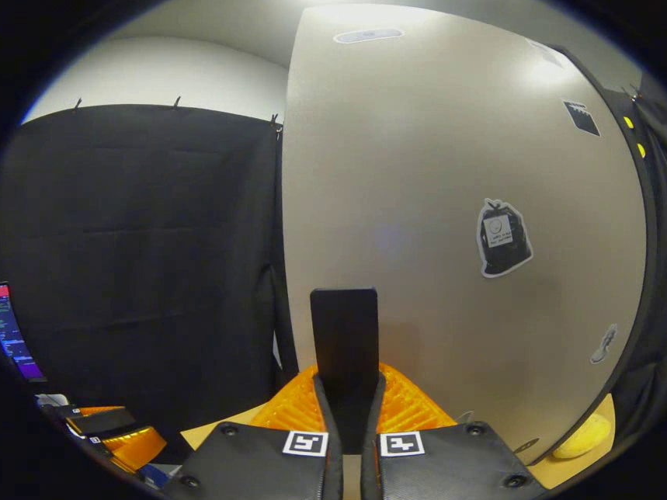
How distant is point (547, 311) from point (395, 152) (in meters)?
0.154

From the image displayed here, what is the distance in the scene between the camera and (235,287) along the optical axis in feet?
1.864

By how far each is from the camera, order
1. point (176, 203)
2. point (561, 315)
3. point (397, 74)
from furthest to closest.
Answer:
1. point (176, 203)
2. point (397, 74)
3. point (561, 315)

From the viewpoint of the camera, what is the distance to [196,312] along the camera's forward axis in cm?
50.9

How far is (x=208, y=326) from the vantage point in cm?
51.9

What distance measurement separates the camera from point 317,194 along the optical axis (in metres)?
0.163

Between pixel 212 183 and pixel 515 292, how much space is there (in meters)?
0.641

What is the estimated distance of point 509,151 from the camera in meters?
0.117

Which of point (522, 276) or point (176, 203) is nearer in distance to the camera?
point (522, 276)

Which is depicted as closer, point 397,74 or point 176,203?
point 397,74

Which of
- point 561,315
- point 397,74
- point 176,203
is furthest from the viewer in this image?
point 176,203

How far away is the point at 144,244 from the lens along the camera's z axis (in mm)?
453

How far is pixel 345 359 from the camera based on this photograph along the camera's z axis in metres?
0.105

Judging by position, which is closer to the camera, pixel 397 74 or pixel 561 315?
pixel 561 315

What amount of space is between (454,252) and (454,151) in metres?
0.071

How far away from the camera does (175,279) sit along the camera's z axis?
1.616 ft

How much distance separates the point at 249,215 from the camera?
0.604 m

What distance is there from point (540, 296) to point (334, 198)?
0.152 m

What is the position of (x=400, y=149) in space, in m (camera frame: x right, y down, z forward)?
(0.041, -0.072, 0.141)

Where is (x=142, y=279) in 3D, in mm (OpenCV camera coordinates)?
(-440, 68, 445)

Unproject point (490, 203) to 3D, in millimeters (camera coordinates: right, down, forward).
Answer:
(92, -32, 124)

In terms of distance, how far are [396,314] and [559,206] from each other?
0.440 ft

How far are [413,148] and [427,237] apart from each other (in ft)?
0.210
